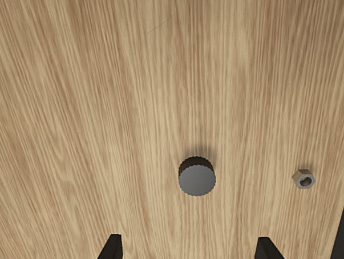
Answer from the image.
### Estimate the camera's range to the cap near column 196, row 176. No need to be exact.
20 cm.

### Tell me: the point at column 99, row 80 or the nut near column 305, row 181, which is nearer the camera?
The point at column 99, row 80.

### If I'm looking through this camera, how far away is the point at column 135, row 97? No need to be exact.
19 cm.

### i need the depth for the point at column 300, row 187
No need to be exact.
21 cm.

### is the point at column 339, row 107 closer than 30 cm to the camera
Yep.

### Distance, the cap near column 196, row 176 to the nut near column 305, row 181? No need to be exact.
11 cm.

